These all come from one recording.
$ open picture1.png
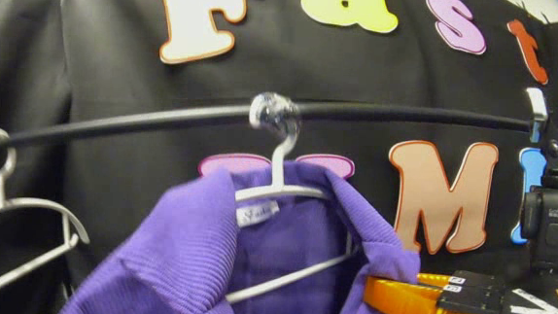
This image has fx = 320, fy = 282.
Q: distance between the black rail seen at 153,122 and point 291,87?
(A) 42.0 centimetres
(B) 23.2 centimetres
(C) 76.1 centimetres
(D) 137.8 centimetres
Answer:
A
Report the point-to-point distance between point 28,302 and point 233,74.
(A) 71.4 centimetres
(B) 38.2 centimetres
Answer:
A
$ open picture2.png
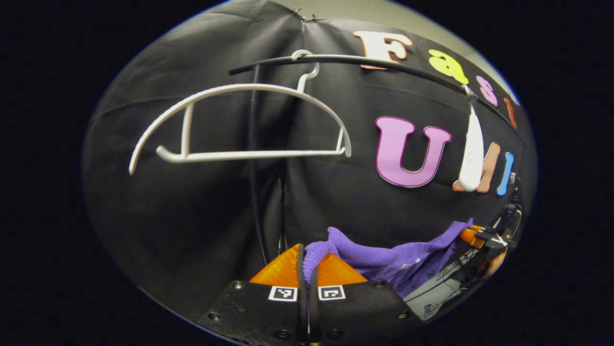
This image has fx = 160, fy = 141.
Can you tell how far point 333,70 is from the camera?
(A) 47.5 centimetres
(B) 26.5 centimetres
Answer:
A
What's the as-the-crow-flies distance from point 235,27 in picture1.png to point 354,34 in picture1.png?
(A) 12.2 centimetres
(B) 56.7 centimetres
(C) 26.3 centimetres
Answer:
C
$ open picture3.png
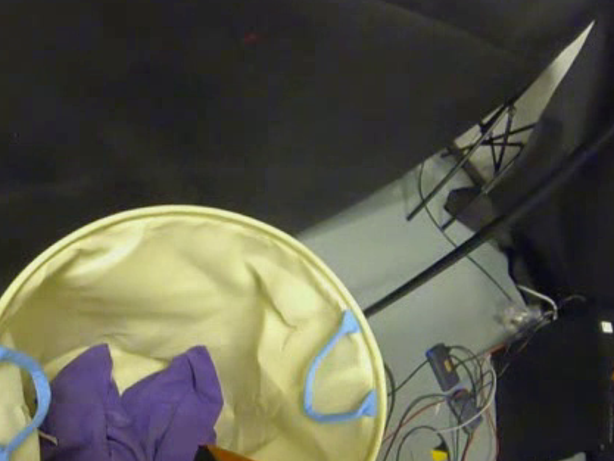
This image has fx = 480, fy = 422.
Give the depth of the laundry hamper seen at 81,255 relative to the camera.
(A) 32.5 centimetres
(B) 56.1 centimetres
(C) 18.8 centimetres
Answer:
A
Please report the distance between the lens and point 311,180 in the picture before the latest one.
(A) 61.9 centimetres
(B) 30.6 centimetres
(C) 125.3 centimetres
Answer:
A
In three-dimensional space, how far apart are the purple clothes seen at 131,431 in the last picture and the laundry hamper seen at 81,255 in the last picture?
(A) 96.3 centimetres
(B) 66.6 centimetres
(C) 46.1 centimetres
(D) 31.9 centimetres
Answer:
D
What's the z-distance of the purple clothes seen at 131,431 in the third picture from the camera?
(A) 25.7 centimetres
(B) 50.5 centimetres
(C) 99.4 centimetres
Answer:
B
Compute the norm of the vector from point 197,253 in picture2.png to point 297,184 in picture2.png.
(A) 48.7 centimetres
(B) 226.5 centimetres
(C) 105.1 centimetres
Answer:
A
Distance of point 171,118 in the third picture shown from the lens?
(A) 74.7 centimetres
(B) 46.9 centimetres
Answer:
B
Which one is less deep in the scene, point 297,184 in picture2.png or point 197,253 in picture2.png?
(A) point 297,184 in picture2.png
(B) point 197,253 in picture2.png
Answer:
B
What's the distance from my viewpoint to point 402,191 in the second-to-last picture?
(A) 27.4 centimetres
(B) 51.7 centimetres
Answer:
B
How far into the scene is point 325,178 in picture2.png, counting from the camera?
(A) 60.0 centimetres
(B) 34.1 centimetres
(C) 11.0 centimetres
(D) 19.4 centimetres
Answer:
A
